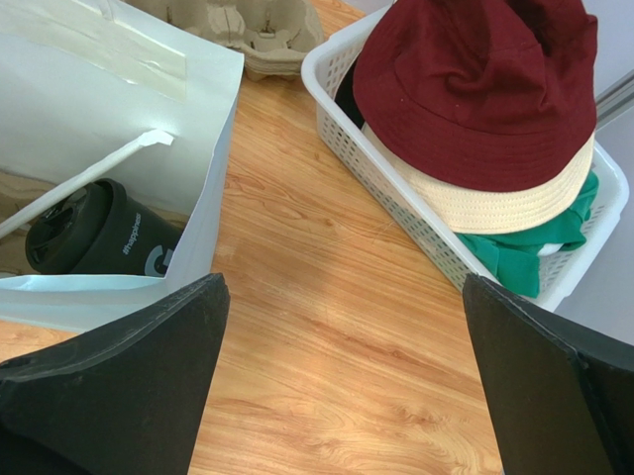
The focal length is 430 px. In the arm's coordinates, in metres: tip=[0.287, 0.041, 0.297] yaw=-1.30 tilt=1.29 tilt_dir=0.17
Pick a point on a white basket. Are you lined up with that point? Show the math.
White basket: at (328, 59)
Spot straight below the gripper: (248, 363)
Error right in the image ~ 0.040 m
Error up in the image ~ 0.288 m
Image right, in the arm's axes = (cos(yaw), sin(yaw)) = (cos(-1.30), sin(-1.30)) = (0.267, -0.964)
Image up, in the arm's axes = (-sin(yaw), cos(yaw)) = (0.964, 0.267)
Move = error right * image right + error up * image up = 0.040 * (0.267, -0.964) + 0.288 * (0.964, 0.267) = (0.288, 0.038) m
Target = tip + move = (0.287, 0.041) + (0.288, 0.038) = (0.575, 0.079) m
Length of the move = sqrt(0.288**2 + 0.038**2) = 0.290 m
Lined up (within 0.02 m)? 0.290 >= 0.02, so no
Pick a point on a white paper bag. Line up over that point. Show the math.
White paper bag: at (64, 74)
Spot straight below the gripper: (248, 363)
Error right in the image ~ -0.138 m
Error up in the image ~ 0.132 m
Image right, in the arm's axes = (cos(yaw), sin(yaw)) = (cos(-1.30), sin(-1.30)) = (0.267, -0.964)
Image up, in the arm's axes = (-sin(yaw), cos(yaw)) = (0.964, 0.267)
Move = error right * image right + error up * image up = -0.138 * (0.267, -0.964) + 0.132 * (0.964, 0.267) = (0.090, 0.168) m
Target = tip + move = (0.287, 0.041) + (0.090, 0.168) = (0.377, 0.209) m
Length of the move = sqrt(0.090**2 + 0.168**2) = 0.191 m
Already lined up (within 0.02 m)? 0.191 >= 0.02, so no
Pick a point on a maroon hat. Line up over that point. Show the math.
Maroon hat: at (475, 71)
Spot straight below the gripper: (248, 363)
Error right in the image ~ 0.144 m
Error up in the image ~ 0.223 m
Image right, in the arm's axes = (cos(yaw), sin(yaw)) = (cos(-1.30), sin(-1.30)) = (0.267, -0.964)
Image up, in the arm's axes = (-sin(yaw), cos(yaw)) = (0.964, 0.267)
Move = error right * image right + error up * image up = 0.144 * (0.267, -0.964) + 0.223 * (0.964, 0.267) = (0.253, -0.079) m
Target = tip + move = (0.287, 0.041) + (0.253, -0.079) = (0.540, -0.038) m
Length of the move = sqrt(0.253**2 + (-0.079)**2) = 0.265 m
Already lined up (within 0.02 m)? 0.265 >= 0.02, so no
